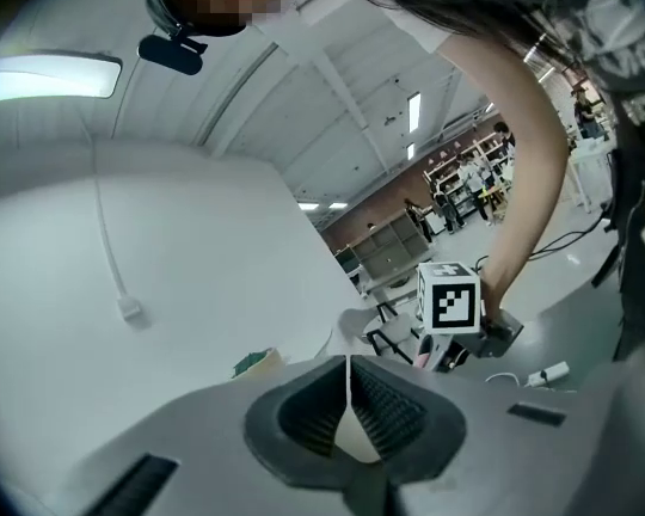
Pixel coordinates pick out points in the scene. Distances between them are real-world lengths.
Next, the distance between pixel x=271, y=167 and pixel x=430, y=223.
Around 13.7 ft.
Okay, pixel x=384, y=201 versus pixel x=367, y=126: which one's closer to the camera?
Pixel x=367, y=126.
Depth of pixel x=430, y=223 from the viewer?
Around 14.3 ft.
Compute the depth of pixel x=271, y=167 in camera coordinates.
Around 7.6 ft.
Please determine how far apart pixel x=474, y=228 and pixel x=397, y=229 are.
Around 8.8 ft.
